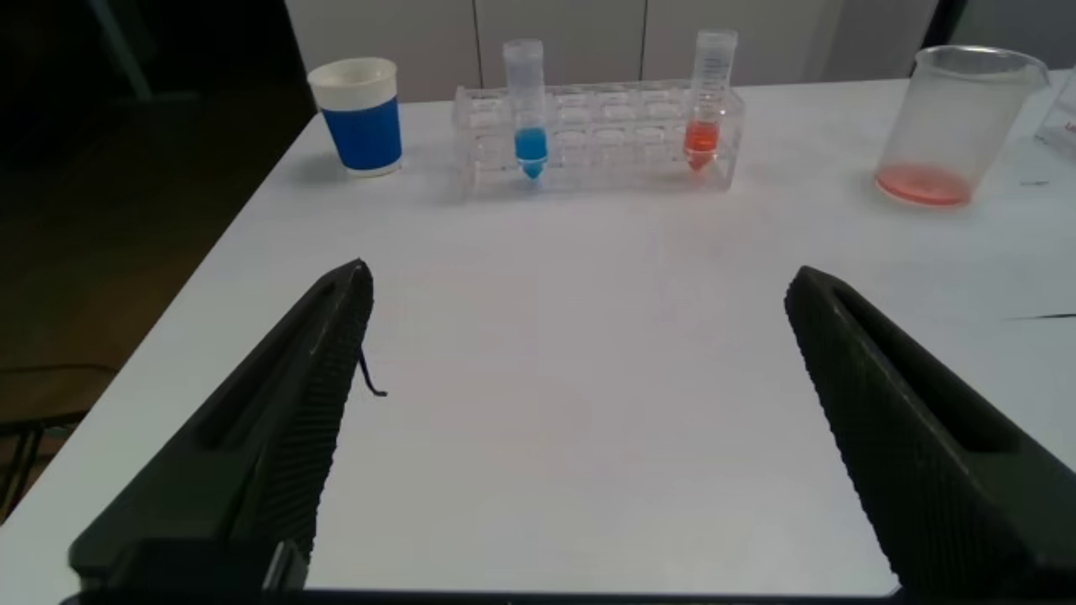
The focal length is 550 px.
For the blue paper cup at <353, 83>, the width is 2.6 inches.
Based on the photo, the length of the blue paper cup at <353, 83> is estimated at 4.2 inches.
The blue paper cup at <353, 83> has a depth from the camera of 19.8 inches.
